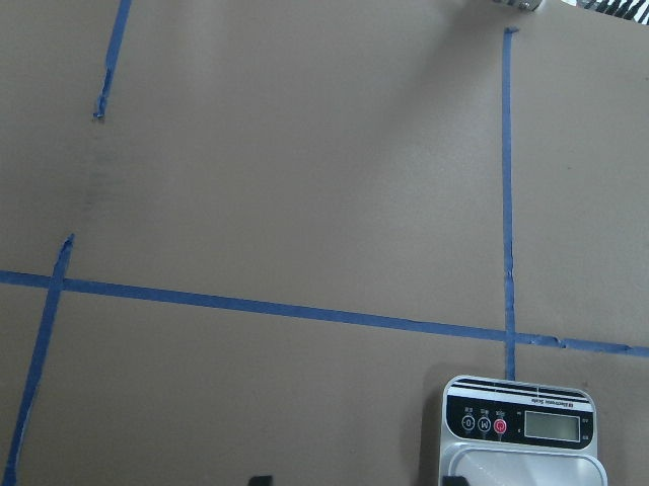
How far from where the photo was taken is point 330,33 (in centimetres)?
48.4

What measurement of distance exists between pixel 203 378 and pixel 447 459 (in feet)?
0.69

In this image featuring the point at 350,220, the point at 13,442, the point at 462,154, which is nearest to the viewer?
the point at 13,442

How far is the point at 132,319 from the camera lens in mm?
384

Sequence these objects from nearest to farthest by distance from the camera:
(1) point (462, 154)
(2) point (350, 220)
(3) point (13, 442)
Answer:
(3) point (13, 442), (2) point (350, 220), (1) point (462, 154)

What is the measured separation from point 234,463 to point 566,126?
475mm

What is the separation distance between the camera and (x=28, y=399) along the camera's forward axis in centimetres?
35.6

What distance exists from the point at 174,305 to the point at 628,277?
449 mm

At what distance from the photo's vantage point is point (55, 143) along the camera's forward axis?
40.4 cm

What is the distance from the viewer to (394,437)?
1.323ft

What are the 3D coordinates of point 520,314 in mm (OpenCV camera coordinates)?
(188, 66, 453)

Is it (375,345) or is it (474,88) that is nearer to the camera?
(375,345)

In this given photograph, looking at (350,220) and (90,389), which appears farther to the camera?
(350,220)

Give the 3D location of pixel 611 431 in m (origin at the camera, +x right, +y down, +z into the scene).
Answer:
(0.271, 0.176, 0.443)

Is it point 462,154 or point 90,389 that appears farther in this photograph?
point 462,154

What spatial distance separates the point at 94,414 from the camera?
36.3cm

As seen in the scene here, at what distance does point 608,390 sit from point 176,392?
40.0cm

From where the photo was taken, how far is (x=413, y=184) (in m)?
0.46

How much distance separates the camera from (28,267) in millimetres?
377

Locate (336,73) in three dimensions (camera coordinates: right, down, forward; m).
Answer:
(0.011, -0.174, 0.475)

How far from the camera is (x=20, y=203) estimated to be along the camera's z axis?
0.39m

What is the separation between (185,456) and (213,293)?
0.425 feet

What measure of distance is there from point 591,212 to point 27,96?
0.56 metres
